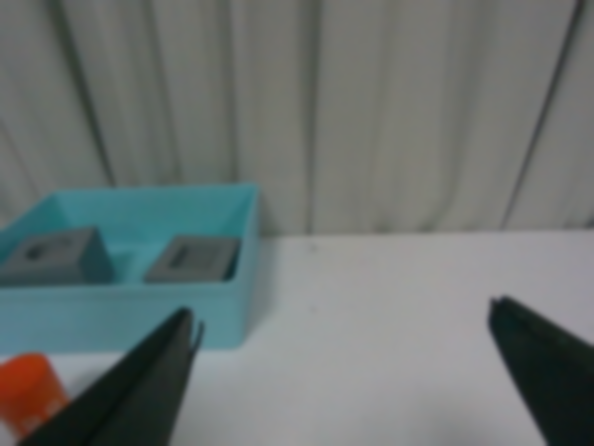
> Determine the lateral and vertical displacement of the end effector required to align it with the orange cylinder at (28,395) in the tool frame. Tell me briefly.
Approximately 8.8 inches left and 7.6 inches down.
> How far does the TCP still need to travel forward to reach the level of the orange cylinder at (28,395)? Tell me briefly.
Approx. 4.3 inches.
